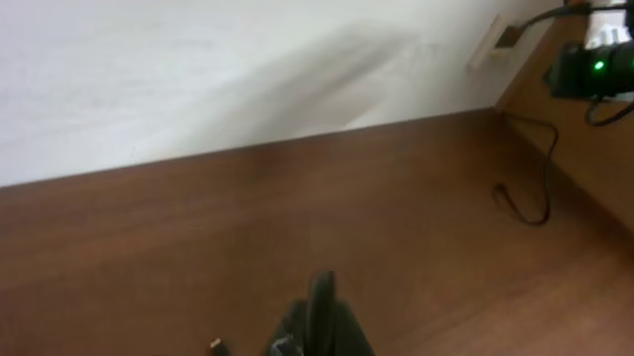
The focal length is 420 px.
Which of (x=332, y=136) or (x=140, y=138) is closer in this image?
(x=140, y=138)

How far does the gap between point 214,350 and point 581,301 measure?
2.005 feet

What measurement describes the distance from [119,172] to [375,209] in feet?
1.311

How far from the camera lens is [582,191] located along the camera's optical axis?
3.128ft

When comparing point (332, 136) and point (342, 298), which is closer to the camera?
point (342, 298)

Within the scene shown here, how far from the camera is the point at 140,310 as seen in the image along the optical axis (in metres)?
0.483

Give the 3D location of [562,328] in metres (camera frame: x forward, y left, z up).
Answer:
(0.649, -0.386, -0.237)

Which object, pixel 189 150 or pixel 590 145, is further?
pixel 590 145

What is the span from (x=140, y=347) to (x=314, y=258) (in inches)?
9.77

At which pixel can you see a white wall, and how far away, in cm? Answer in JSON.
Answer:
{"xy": [171, 45], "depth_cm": 51.2}

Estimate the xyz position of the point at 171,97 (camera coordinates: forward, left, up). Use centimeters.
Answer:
(56.7, 19.6, 10.9)

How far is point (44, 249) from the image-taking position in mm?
498

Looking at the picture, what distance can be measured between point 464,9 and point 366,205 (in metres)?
0.400

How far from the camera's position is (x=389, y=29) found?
2.257ft

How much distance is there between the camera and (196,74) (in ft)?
1.841

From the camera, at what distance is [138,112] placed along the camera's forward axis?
22.04 inches

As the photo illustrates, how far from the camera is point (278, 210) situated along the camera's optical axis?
0.646 meters

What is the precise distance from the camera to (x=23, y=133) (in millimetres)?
498
